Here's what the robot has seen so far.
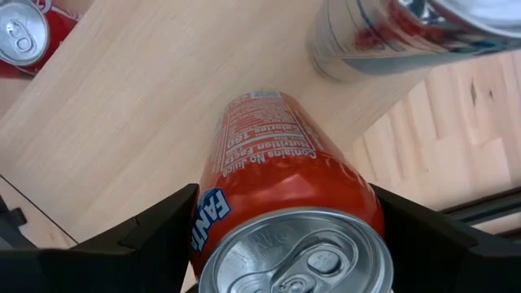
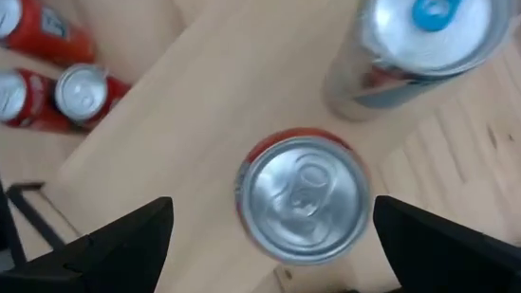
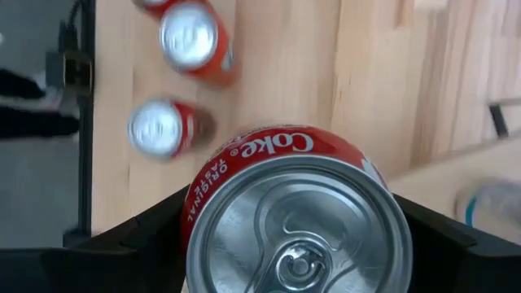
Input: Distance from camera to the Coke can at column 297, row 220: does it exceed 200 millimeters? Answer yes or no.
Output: no
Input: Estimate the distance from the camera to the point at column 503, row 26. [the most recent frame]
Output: Estimated at 331 millimeters.
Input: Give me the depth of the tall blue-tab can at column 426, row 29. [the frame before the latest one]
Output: That's 117 millimeters.
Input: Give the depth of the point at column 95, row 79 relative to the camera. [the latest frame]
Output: Roughly 371 millimeters.
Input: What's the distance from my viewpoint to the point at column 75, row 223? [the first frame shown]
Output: Close to 210 millimeters.
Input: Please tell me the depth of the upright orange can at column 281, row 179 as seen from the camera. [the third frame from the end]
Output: Somewhere near 71 millimeters.
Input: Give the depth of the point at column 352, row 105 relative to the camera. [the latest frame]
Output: I'd estimate 351 millimeters.
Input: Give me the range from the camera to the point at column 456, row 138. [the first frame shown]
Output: It's about 323 millimeters away.
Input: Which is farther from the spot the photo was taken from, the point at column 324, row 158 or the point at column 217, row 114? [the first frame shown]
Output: Farther: the point at column 217, row 114
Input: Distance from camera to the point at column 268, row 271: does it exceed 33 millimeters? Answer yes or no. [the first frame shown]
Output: yes
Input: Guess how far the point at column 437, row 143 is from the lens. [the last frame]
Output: 347 millimeters, roughly.
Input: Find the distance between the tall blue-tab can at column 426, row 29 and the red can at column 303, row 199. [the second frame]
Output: That's roughly 81 millimeters.
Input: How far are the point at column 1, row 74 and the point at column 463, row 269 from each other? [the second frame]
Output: That's roughly 404 millimeters.
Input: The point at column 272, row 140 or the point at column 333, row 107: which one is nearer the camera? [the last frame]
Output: The point at column 272, row 140 is closer to the camera.
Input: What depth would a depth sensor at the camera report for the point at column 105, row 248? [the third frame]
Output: That's 58 millimeters.
